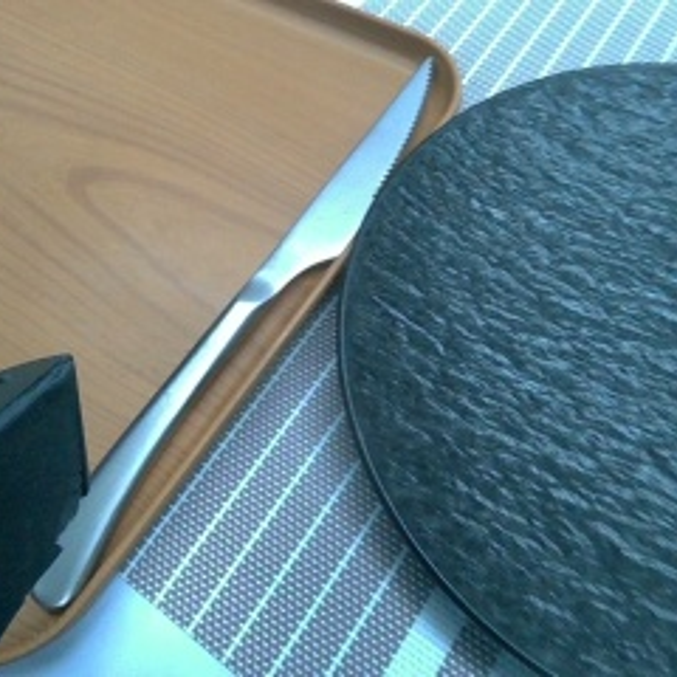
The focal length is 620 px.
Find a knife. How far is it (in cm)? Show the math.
Location: (314, 244)
Edge pixels: (35, 597), (427, 94)
Size in pixels = √((427 - 35)² + (597 - 94)²) = 638 px
Real size ≈ 21.6 cm
Distance = focal length × real size / size in pixels = 620 × 21.6 / 638 = 21.0 cm
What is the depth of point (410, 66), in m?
0.251
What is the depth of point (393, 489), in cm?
16.2
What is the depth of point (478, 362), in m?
0.182
